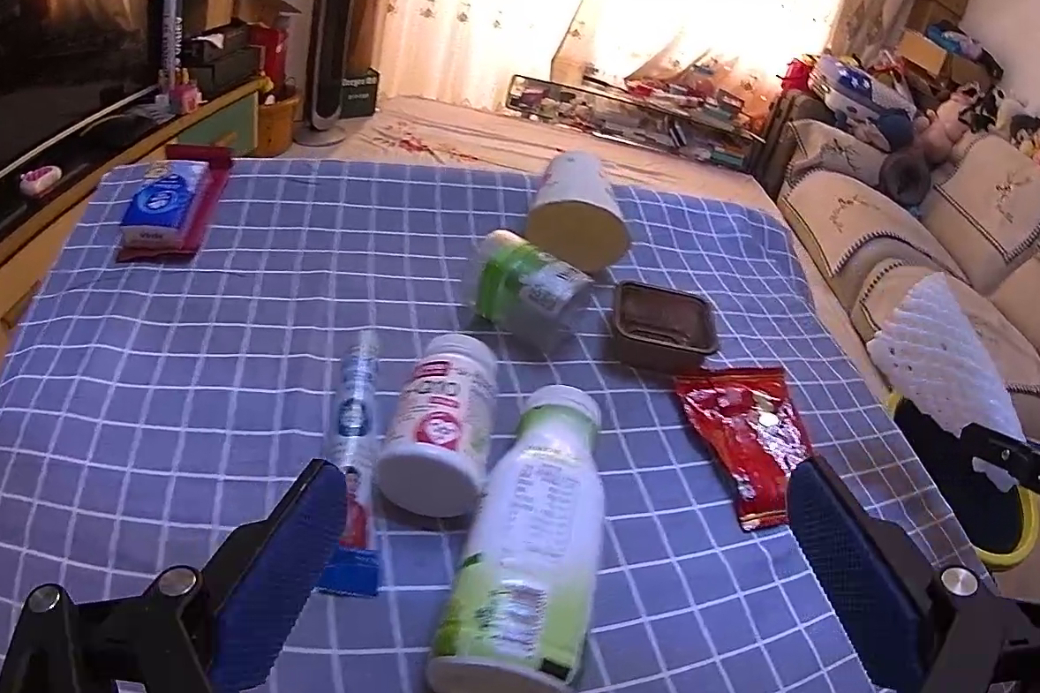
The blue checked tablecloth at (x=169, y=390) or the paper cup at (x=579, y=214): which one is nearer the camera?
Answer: The blue checked tablecloth.
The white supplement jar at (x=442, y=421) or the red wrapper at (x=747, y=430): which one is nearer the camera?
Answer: The white supplement jar.
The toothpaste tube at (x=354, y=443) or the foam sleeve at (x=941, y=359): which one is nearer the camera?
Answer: The toothpaste tube.
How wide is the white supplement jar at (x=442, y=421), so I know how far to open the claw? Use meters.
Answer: Approximately 0.043 meters.
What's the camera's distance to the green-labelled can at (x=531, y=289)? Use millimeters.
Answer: Approximately 318 millimeters.
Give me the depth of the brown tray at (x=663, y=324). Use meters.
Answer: Approximately 0.356 meters.
